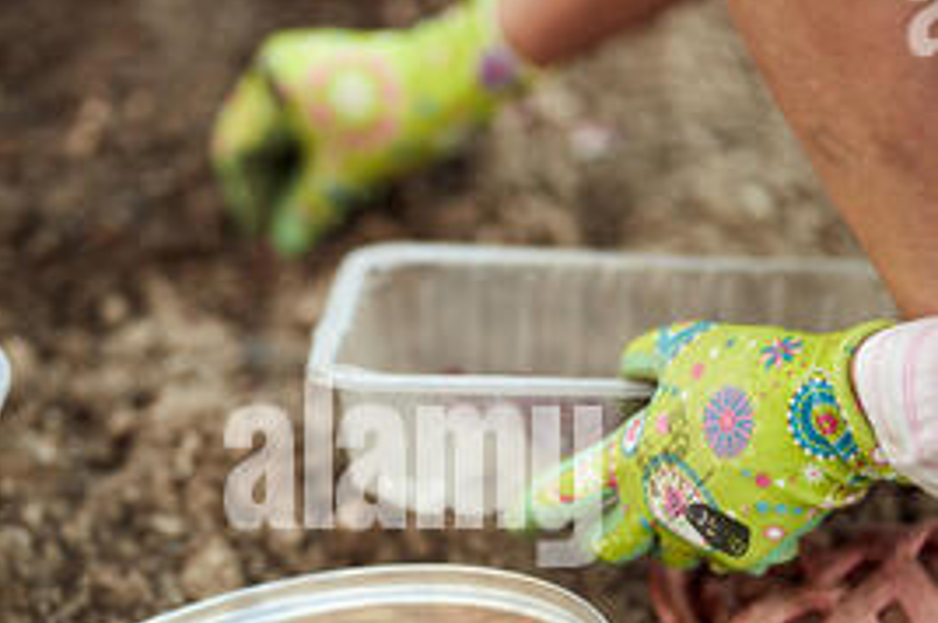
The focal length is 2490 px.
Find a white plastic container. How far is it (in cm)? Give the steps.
Pixel: (533, 334)
Endpoints: (309, 376), (876, 278)
Apparent size = sqrt((876 - 309)^2 + (376 - 278)^2) = 575 px
Actual size ≈ 24.9 cm
Distance from the camera = focal length * actual size / apparent size = 2490 * 24.9 / 575 = 107.8 cm
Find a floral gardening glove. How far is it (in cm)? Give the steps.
Pixel: (722, 449)
Endpoints: (512, 523), (887, 323)
Apparent size = sqrt((887 - 512)^2 + (523 - 323)^2) = 425 px
Actual size ≈ 14.8 cm
Distance from the camera = focal length * actual size / apparent size = 2490 * 14.8 / 425 = 86.7 cm
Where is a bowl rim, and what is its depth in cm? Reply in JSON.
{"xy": [257, 607], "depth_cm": 90.9}
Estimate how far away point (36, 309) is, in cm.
120.6
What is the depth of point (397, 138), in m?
1.176
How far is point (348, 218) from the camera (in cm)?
125.4
